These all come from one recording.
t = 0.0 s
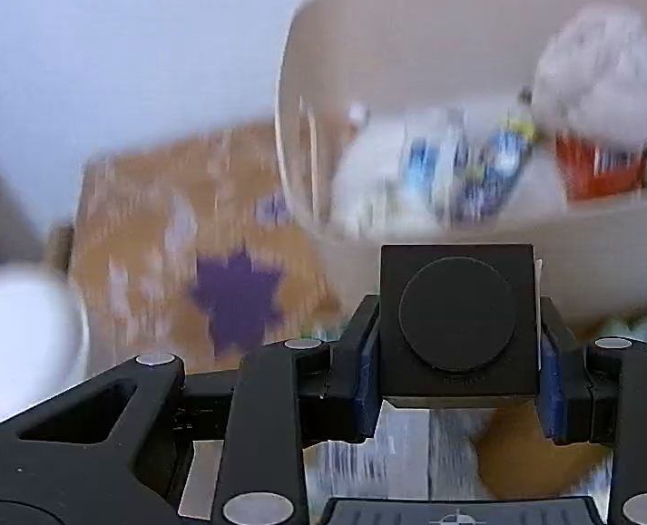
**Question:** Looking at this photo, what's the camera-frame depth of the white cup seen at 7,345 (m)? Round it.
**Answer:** 0.21 meters

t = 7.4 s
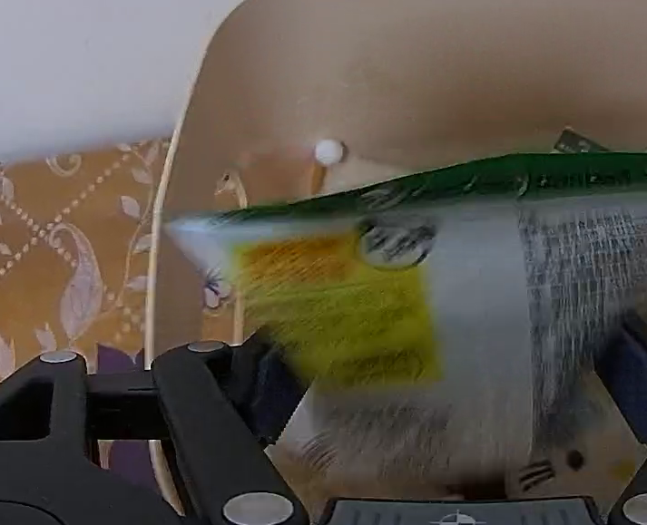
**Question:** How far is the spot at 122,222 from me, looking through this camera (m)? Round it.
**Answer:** 0.35 meters

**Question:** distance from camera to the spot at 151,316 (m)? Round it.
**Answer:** 0.19 meters

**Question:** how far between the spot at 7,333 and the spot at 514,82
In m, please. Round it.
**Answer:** 0.28 meters

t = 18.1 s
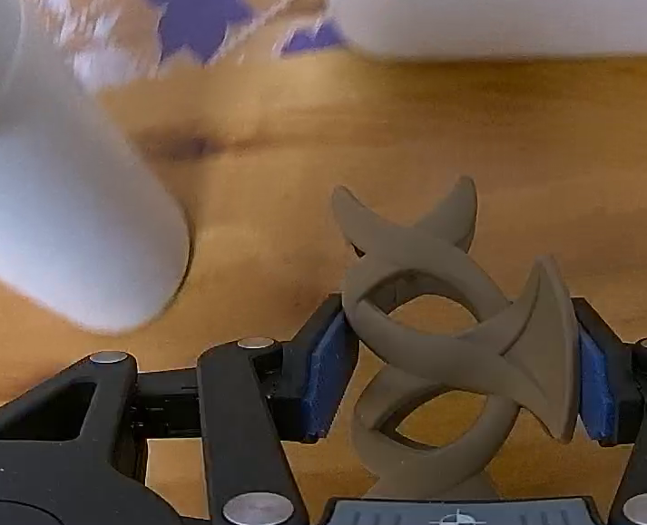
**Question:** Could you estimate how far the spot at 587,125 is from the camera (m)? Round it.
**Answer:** 0.26 meters

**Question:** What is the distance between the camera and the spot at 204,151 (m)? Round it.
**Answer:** 0.28 meters

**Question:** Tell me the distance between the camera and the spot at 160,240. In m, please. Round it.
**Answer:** 0.24 meters

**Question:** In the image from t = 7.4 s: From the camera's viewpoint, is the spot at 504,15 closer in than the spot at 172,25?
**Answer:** yep

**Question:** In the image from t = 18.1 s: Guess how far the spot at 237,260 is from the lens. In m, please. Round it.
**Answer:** 0.26 meters

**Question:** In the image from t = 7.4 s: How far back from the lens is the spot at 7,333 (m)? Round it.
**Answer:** 0.33 meters

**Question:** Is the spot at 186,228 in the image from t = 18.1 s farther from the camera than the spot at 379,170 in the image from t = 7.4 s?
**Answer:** nope

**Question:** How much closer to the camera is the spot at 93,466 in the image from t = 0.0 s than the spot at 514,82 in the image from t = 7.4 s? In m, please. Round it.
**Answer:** 0.20 meters

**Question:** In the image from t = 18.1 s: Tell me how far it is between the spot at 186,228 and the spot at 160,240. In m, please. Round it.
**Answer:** 0.02 meters

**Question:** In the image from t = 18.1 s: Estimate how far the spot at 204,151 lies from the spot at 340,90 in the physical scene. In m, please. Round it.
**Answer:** 0.06 meters

